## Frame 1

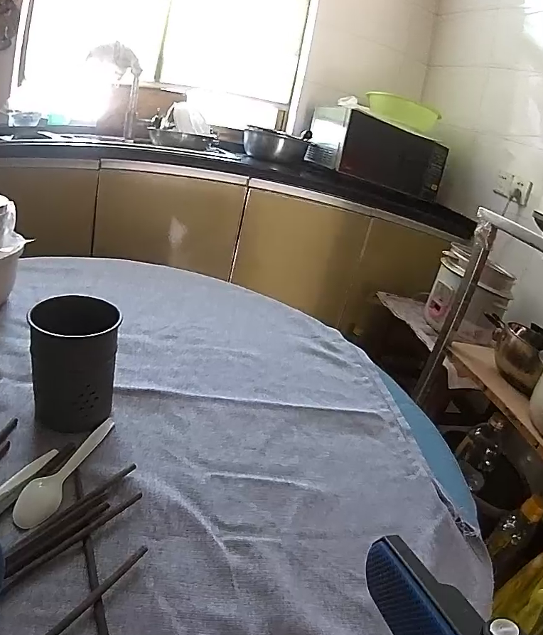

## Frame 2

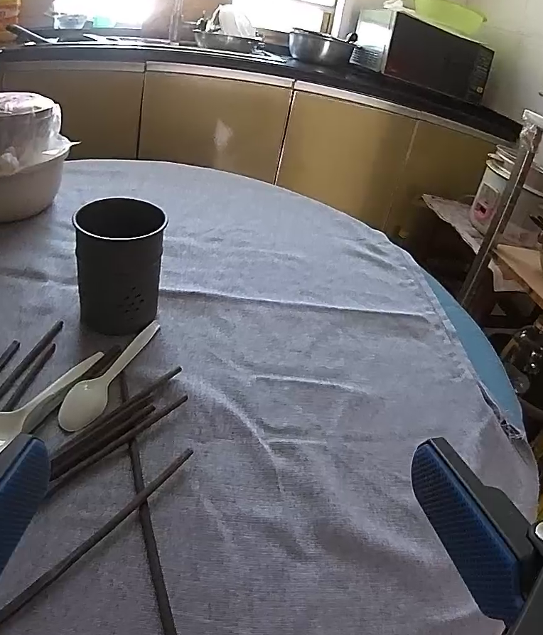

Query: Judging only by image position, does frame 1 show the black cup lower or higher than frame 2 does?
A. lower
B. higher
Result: A
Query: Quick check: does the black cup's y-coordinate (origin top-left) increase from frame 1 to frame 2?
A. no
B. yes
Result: A
